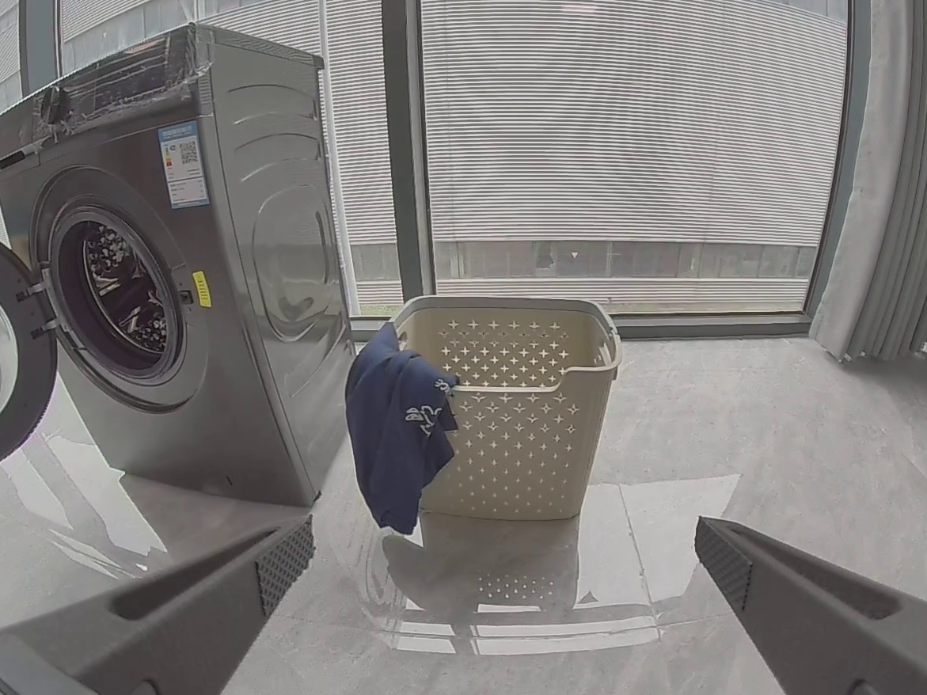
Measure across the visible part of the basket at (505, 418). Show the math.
True size: about 41.6 cm
Endpoints: (503, 519), (509, 298)
Size in pixels = sqrt((509 - 503)^2 + (519 - 298)^2) = 221 px
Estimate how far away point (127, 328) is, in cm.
74.7
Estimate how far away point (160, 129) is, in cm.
41.4
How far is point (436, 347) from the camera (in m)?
0.83
